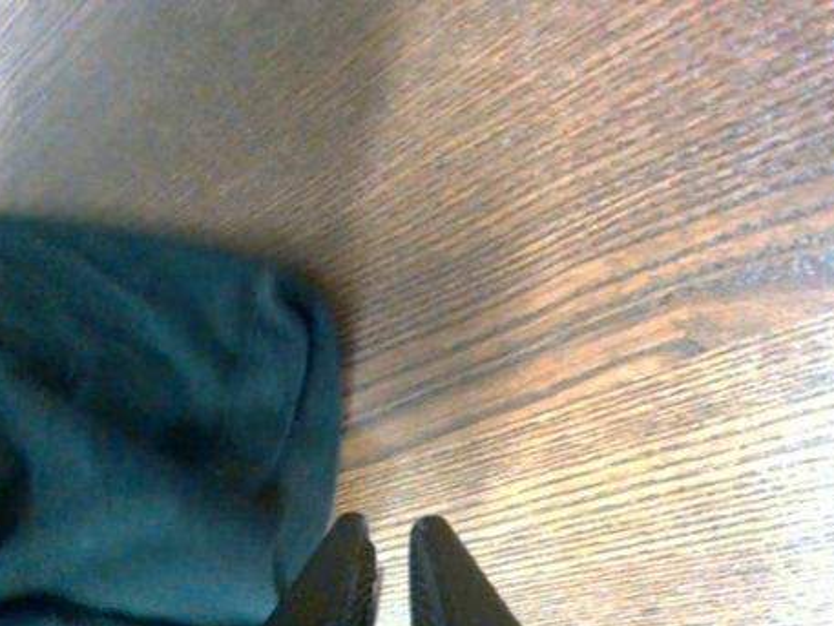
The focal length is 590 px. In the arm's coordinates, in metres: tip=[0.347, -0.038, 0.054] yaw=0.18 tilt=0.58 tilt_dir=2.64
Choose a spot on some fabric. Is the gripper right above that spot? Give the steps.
Fabric: pixel (75, 400)
Going straight down, the gripper lands at: (504, 445)
Error right in the image ≈ -0.159 m
Error up in the image ≈ -0.002 m
Image right, in the arm's axes = (cos(yaw), sin(yaw)) = (cos(0.18), sin(0.18)) = (0.984, 0.179)
Image up, in the arm's axes = (-sin(yaw), cos(yaw)) = (-0.179, 0.984)
Move = error right · image right + error up · image up = -0.159 · (0.984, 0.179) + (-0.002) · (-0.179, 0.984) = (-0.156, -0.030) m
Goal = tip + move = (0.347, -0.038) + (-0.156, -0.030) = (0.191, -0.068) m
Distance to move = √((-0.156)² + (-0.030)²) = 0.159 m
Lined up (within 0.02 m)? 0.159 ≥ 0.02, so no
